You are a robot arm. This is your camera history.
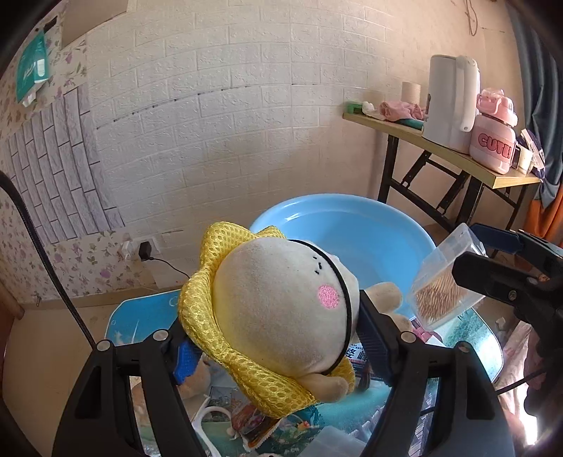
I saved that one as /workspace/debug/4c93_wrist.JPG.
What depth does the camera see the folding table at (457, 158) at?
Approximately 30.7 cm
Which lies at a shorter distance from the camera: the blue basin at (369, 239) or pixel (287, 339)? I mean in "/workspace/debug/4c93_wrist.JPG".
Pixel (287, 339)
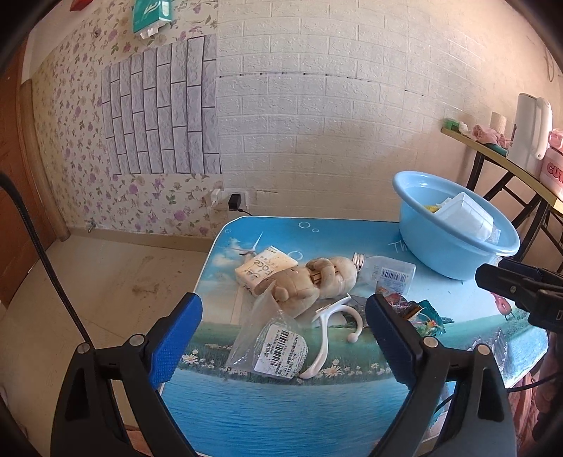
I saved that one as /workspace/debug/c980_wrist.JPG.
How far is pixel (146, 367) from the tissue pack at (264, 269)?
Approximately 19.3 cm
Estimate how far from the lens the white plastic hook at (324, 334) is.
Approximately 18.7 cm
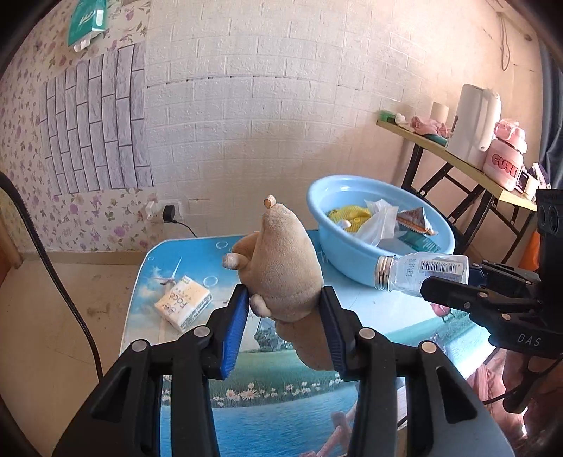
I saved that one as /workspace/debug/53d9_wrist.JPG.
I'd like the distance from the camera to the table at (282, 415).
Approximately 15.6 cm
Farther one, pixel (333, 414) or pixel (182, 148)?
Pixel (182, 148)
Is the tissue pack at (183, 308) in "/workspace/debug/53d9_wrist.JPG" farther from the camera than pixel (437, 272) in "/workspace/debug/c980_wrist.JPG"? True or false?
False
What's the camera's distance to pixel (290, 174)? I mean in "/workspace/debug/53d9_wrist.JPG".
Approximately 82.7 cm
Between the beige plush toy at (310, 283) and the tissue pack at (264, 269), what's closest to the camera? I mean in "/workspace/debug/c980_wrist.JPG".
The beige plush toy
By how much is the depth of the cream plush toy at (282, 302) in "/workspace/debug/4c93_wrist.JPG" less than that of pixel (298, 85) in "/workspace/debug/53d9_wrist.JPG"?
52.9 cm
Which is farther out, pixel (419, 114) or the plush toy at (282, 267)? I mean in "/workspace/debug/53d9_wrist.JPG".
Pixel (419, 114)
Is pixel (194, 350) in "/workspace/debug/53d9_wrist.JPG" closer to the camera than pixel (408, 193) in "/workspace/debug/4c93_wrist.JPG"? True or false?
True
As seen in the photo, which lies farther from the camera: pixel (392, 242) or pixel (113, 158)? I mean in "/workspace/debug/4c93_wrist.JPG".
Pixel (113, 158)
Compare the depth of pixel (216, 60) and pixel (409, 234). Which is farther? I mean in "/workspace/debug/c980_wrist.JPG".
Pixel (216, 60)
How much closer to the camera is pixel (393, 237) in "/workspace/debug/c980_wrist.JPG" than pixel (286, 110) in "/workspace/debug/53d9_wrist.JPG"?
32.7 cm
